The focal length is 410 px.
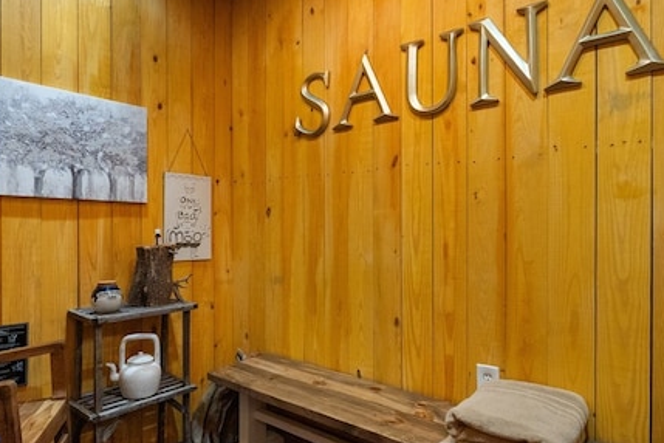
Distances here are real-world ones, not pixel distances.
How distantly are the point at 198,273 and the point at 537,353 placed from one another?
1660mm

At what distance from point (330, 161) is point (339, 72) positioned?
1.39 feet

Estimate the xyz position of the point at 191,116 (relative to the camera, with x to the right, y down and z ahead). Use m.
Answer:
(-0.77, -0.56, 2.20)

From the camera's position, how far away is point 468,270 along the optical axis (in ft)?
5.13

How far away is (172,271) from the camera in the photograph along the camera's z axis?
204 centimetres

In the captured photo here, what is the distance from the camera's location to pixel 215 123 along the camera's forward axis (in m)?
2.32

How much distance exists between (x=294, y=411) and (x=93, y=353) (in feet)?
3.04

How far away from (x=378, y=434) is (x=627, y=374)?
31.5 inches

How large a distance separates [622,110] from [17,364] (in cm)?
239

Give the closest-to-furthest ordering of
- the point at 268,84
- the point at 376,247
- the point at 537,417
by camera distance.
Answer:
the point at 537,417, the point at 376,247, the point at 268,84

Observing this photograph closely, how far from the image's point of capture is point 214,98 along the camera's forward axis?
2311 mm

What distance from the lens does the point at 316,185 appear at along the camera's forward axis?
2024 mm

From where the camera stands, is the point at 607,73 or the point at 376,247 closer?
the point at 607,73

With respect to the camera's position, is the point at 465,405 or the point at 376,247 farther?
the point at 376,247

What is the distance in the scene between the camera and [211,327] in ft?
7.40

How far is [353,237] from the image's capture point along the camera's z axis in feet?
6.21

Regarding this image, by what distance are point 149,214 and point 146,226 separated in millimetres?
64

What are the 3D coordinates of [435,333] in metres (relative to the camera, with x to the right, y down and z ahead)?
(0.41, 0.45, 1.64)

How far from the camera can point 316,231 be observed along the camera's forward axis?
2024 mm

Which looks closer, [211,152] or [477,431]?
[477,431]

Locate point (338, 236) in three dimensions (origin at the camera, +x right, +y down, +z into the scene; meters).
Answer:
(0.03, 0.07, 1.95)

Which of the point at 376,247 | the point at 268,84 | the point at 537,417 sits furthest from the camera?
the point at 268,84

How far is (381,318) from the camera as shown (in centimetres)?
179
